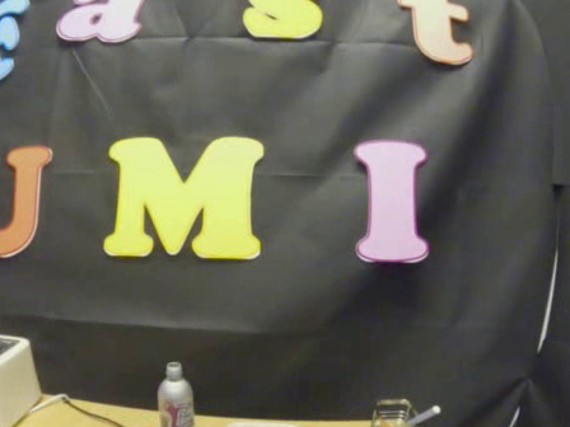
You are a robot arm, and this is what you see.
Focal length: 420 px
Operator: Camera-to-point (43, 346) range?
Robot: 824 millimetres
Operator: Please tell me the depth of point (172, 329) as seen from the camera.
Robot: 855 millimetres
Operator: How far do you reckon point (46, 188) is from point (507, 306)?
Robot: 1156 millimetres
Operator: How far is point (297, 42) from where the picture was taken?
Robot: 966 millimetres
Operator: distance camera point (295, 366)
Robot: 859 millimetres
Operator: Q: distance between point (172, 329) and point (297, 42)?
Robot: 850 millimetres
